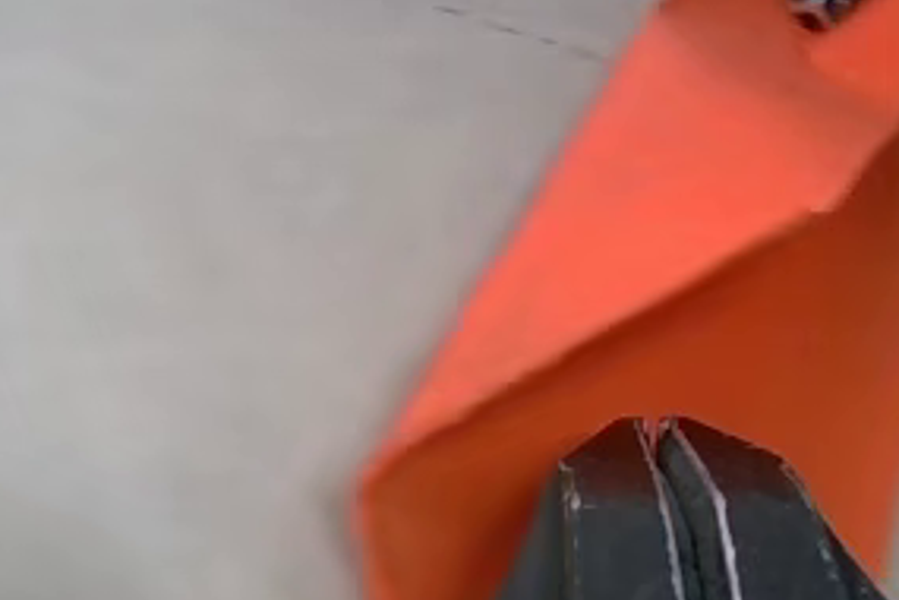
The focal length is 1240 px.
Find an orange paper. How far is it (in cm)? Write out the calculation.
Position in the image: (730, 257)
Endpoints: (510, 246), (897, 484)
Apparent size = sqrt((897 - 510)^2 + (484 - 246)^2) = 454 px
Actual size: about 4.2 cm
Distance from the camera = focal length * actual size / apparent size = 1240 * 4.2 / 454 = 11.5 cm
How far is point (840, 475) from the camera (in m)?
0.110
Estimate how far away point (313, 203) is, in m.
0.117
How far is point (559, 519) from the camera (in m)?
0.083
